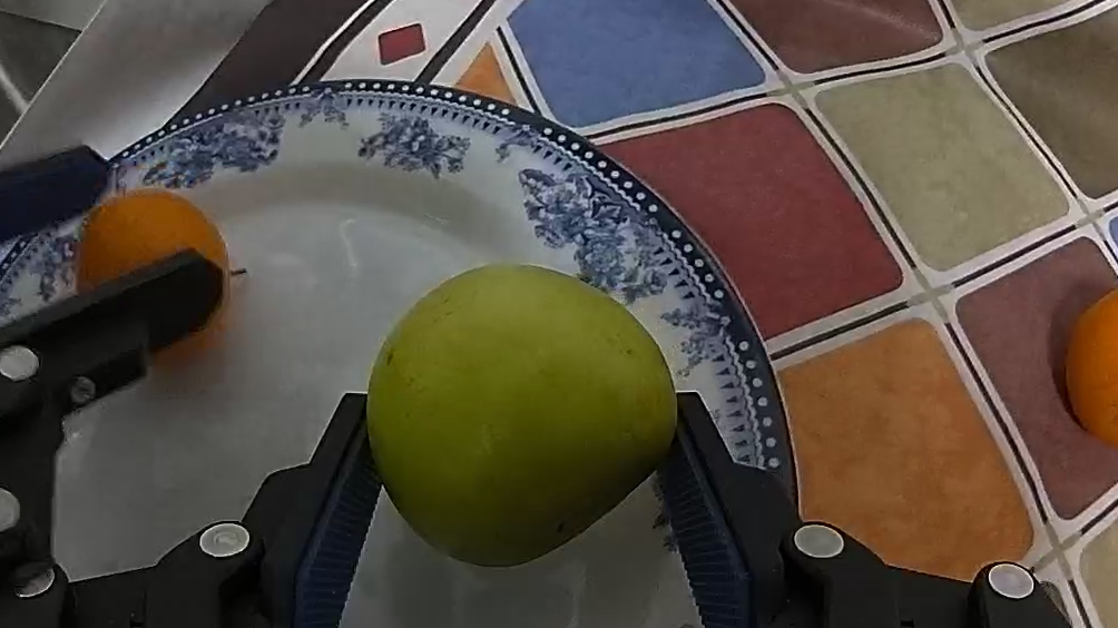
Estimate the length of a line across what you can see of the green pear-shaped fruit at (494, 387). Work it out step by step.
True size ≈ 4.1 cm
Endpoints: (421, 298), (600, 516)
Size in the image = √((600 - 421)² + (516 - 298)²) = 282 px
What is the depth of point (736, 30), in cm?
21.2
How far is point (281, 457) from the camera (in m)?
0.140
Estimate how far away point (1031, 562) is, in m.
0.111
